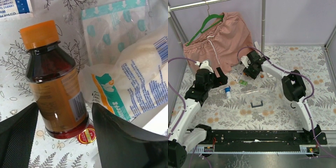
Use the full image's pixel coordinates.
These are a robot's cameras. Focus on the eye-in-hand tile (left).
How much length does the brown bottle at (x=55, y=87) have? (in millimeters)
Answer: My estimate is 89 mm.
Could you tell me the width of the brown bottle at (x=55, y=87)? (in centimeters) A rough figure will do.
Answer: That'd be about 4 cm.
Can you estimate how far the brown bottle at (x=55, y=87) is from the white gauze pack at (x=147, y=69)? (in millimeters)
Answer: Around 81 mm, point to point.
